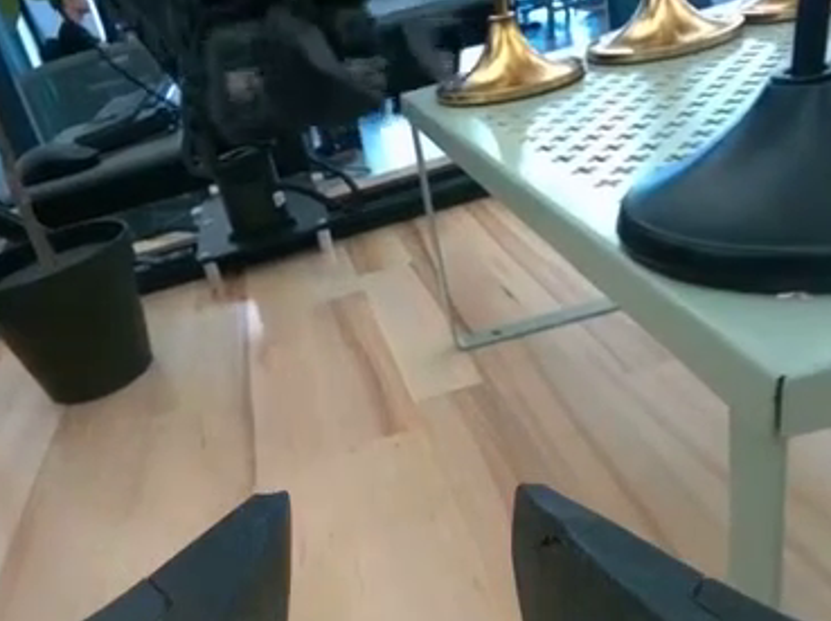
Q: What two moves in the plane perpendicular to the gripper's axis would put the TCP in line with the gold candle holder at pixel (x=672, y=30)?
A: right by 0.136 m, then up by 0.093 m
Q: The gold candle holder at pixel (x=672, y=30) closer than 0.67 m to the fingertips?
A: yes
